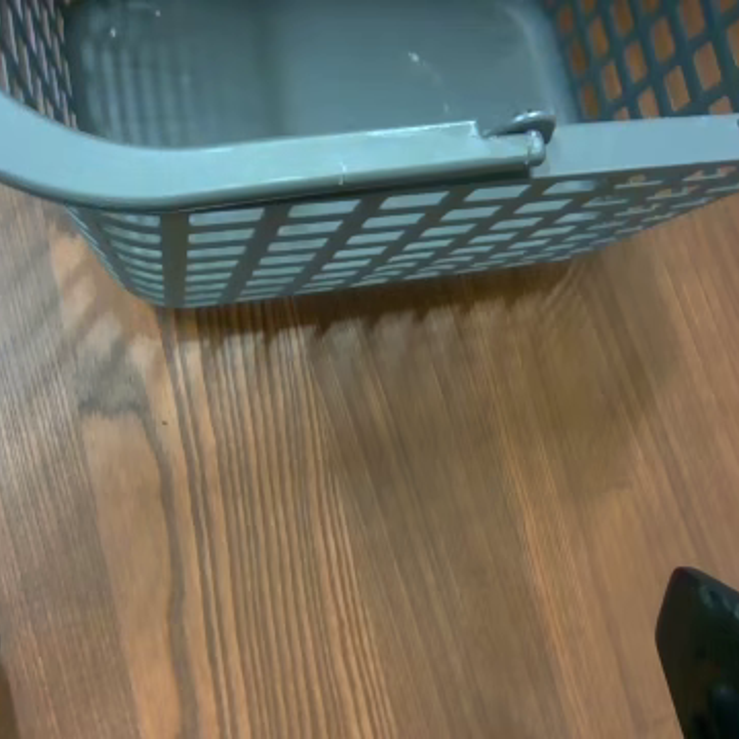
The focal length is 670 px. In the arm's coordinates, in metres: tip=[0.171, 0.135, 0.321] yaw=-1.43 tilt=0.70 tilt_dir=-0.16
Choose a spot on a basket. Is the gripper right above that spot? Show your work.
Basket: at (347, 185)
Spot straight below the gripper: (196, 533)
Offset right in the image ≈ 0.021 m
Offset up in the image ≈ 0.098 m
Image right, in the arm's axes = (cos(yaw), sin(yaw)) = (cos(-1.43), sin(-1.43)) = (0.140, -0.990)
Image up, in the arm's axes = (-sin(yaw), cos(yaw)) = (0.990, 0.140)
Move = offset right × image right + offset up × image up = 0.021 × (0.140, -0.990) + 0.098 × (0.990, 0.140) = (0.100, -0.007) m
New position = tip + move = (0.171, 0.135) + (0.100, -0.007) = (0.271, 0.128) m
Length of the move = √(0.100² + (-0.007)²) = 0.100 m
Lined up (within 0.02 m)? 0.100 ≥ 0.02, so no
